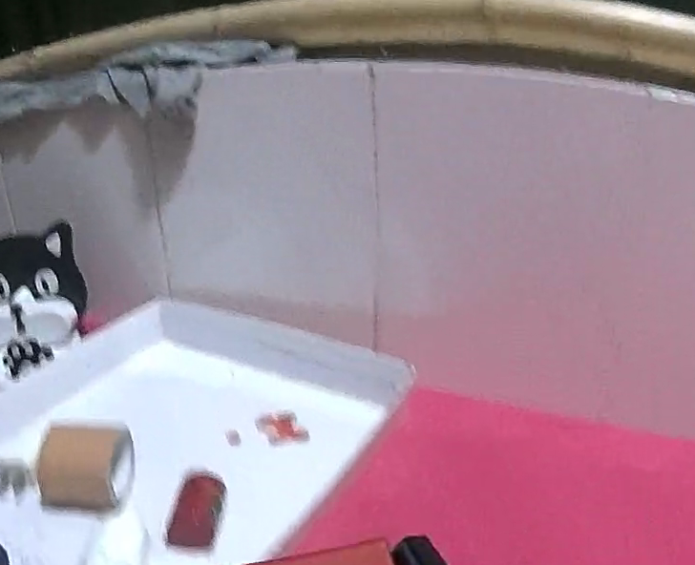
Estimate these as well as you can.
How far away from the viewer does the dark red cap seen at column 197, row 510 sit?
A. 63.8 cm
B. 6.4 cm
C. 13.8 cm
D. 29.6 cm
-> D
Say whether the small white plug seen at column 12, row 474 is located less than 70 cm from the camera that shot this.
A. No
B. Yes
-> B
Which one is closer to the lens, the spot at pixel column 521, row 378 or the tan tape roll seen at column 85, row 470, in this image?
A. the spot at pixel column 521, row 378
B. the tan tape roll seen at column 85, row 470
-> B
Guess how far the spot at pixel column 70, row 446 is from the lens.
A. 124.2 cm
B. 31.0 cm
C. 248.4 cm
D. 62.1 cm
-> B
